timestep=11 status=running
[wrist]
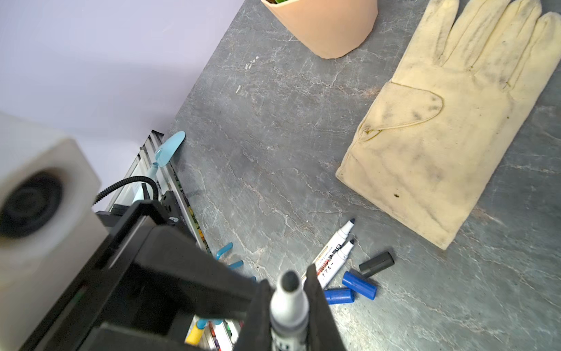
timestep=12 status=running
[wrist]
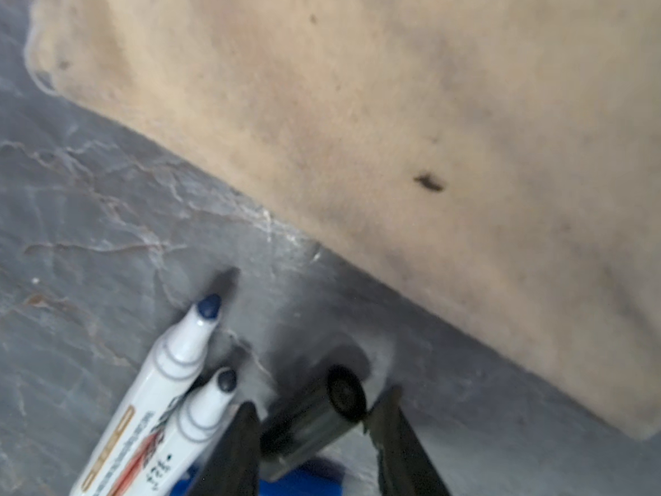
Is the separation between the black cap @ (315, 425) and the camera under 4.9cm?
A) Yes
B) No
B) No

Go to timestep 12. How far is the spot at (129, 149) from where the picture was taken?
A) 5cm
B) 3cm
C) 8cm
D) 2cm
C) 8cm

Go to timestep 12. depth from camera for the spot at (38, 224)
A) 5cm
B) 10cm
B) 10cm

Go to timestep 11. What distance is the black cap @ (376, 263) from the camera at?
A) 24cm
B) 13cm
A) 24cm

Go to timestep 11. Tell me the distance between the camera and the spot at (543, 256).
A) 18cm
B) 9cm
A) 18cm

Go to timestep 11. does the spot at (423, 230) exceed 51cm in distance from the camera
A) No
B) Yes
A) No

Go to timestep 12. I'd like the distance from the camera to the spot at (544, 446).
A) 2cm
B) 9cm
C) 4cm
B) 9cm

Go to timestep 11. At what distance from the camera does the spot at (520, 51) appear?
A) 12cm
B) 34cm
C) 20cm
C) 20cm

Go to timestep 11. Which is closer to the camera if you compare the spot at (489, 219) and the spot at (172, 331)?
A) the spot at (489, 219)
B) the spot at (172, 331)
B) the spot at (172, 331)

